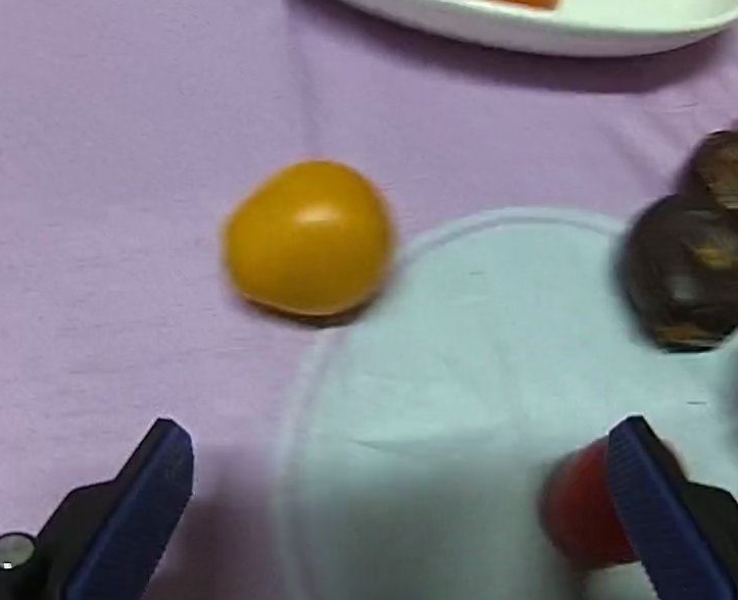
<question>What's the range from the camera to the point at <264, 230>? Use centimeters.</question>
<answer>14.2 cm</answer>
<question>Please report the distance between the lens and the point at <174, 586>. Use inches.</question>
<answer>4.9 in</answer>
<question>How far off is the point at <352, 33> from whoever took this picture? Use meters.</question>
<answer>0.223 m</answer>
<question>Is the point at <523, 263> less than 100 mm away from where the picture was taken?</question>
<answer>No</answer>
